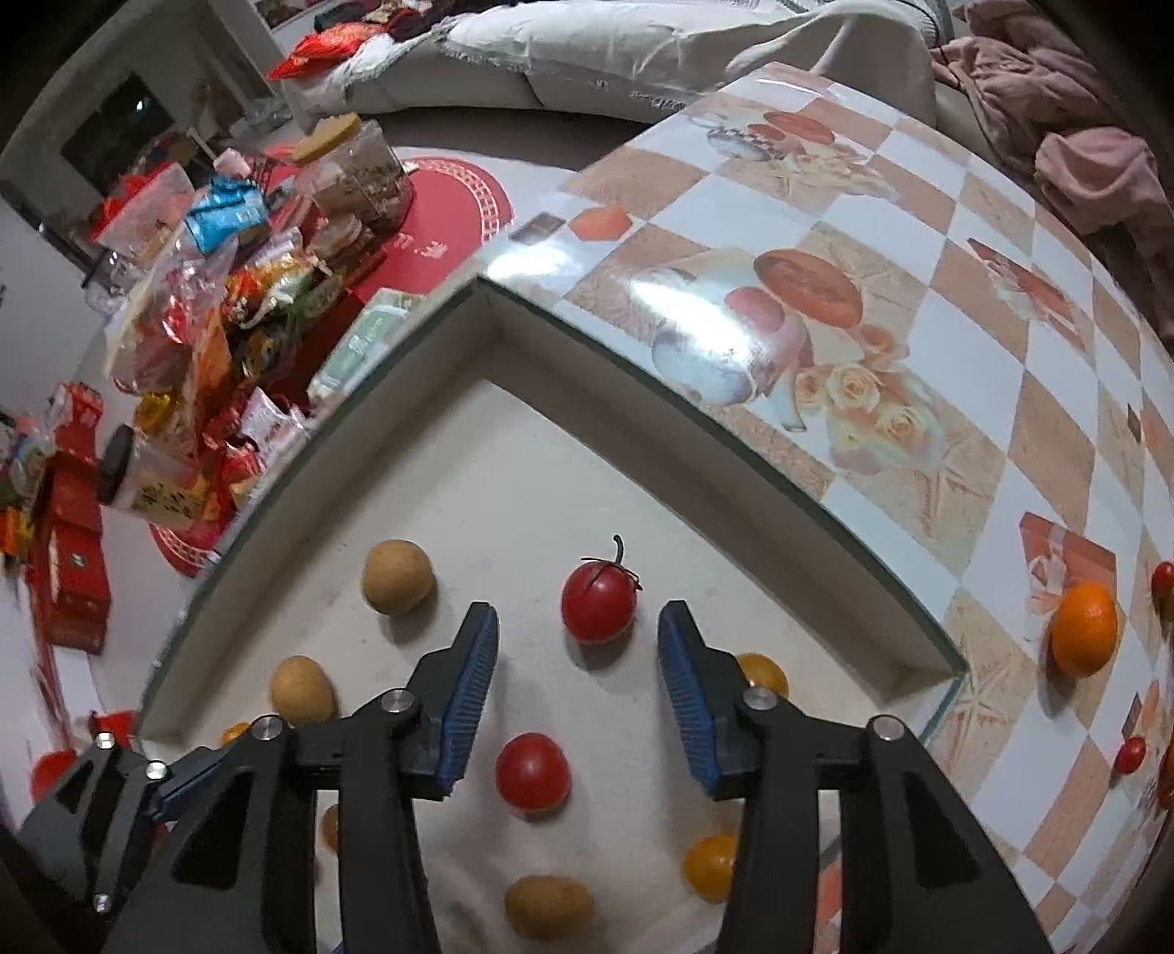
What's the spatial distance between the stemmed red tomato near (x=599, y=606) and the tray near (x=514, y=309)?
10.5 centimetres
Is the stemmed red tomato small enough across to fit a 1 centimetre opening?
no
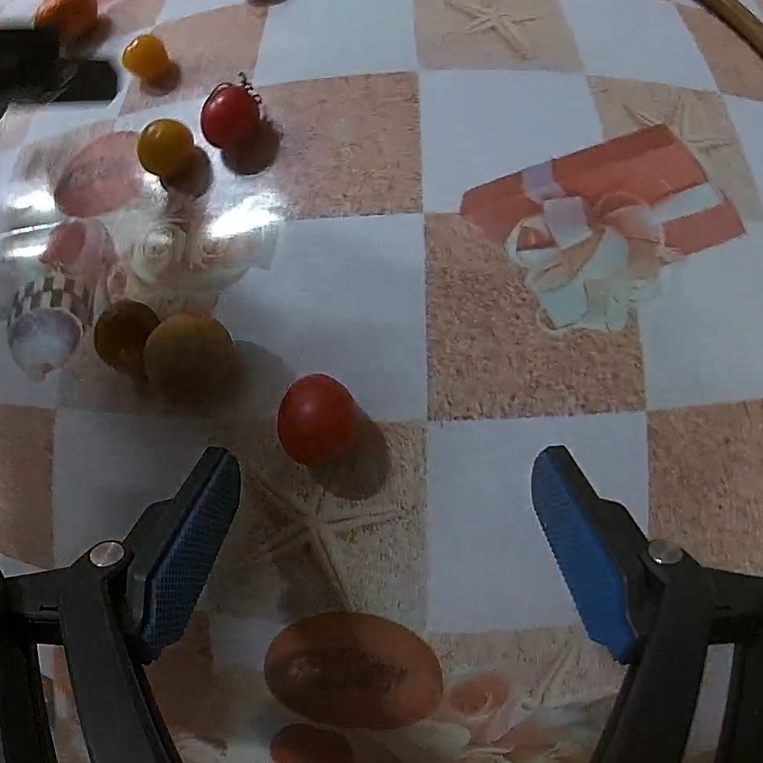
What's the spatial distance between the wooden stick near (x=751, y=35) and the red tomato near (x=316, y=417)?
25.9 centimetres
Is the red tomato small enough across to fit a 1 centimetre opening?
no
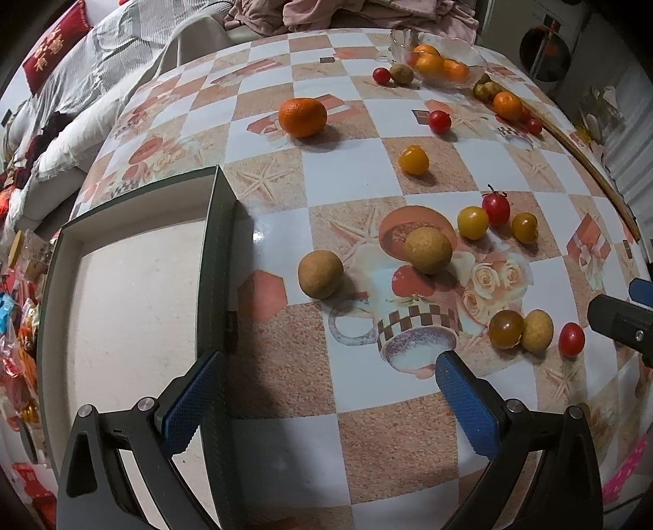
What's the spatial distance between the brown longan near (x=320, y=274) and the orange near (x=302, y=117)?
12.8 centimetres
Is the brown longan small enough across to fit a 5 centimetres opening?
yes
